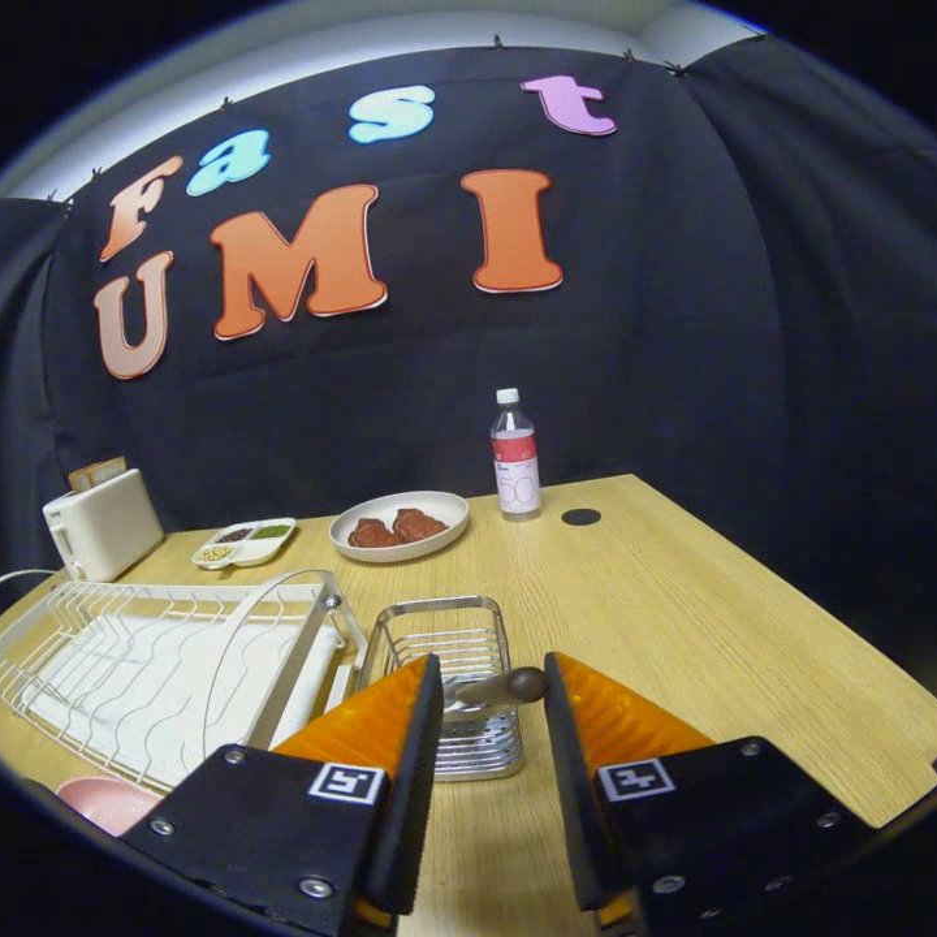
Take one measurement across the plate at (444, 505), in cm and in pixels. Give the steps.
True span ≈ 19.1 cm
Edges: (332, 542), (468, 511)
Apparent span = √((468 - 332)² + (542 - 511)²) = 139 px
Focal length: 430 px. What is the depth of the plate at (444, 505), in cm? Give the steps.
Distance from the camera = focal length · true span / apparent span = 430 · 19.1 / 139 = 59.1 cm
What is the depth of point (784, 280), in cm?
61.6
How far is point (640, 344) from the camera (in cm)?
68.6
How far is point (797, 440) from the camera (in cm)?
70.5
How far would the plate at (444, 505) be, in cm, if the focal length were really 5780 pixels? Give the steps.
Distance from the camera = focal length · true span / apparent span = 5780 · 19.1 / 139 = 794.2 cm
